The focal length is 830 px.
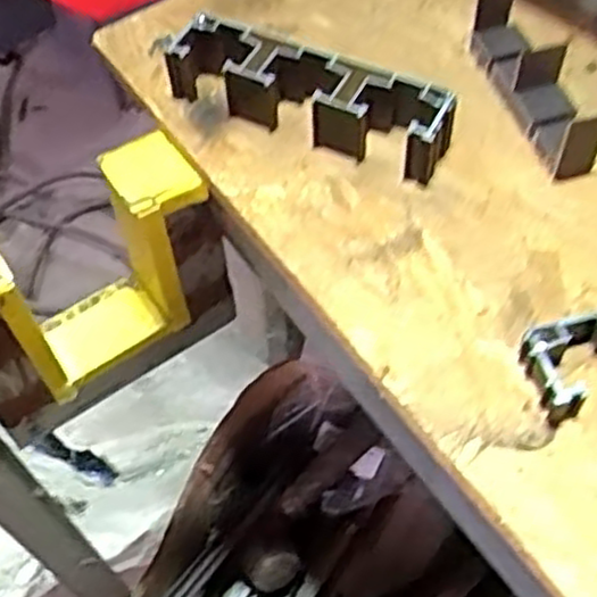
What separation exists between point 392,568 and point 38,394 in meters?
0.52

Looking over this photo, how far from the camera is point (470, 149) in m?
0.38

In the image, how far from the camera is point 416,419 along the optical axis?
0.31 m

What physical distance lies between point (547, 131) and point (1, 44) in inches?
58.19

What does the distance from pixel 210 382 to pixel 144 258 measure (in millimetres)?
671

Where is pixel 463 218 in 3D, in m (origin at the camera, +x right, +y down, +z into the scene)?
(0.072, -0.035, 0.362)

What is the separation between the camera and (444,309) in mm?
335

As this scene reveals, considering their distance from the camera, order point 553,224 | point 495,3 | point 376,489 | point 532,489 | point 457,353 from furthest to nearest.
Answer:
point 376,489 > point 495,3 > point 553,224 > point 457,353 > point 532,489

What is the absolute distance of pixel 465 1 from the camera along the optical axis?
426 mm

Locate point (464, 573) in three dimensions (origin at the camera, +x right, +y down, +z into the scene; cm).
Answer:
(16.4, 27.1, 83.2)

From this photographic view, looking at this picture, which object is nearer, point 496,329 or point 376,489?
point 496,329

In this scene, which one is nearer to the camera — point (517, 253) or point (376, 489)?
point (517, 253)

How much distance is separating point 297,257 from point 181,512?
489 millimetres

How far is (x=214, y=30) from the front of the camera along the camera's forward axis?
0.40 metres

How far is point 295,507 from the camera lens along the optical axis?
815 mm

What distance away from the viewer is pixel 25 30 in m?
1.55

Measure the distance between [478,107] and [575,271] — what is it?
0.10 metres

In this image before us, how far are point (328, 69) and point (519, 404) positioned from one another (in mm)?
170

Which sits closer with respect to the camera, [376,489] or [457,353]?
[457,353]

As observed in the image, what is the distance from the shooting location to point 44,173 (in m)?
1.61

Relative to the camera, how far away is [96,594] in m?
0.67

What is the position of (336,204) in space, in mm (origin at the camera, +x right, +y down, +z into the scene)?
(17, -42, 370)

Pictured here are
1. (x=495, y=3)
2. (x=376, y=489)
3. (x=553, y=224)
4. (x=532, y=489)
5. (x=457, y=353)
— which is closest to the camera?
(x=532, y=489)
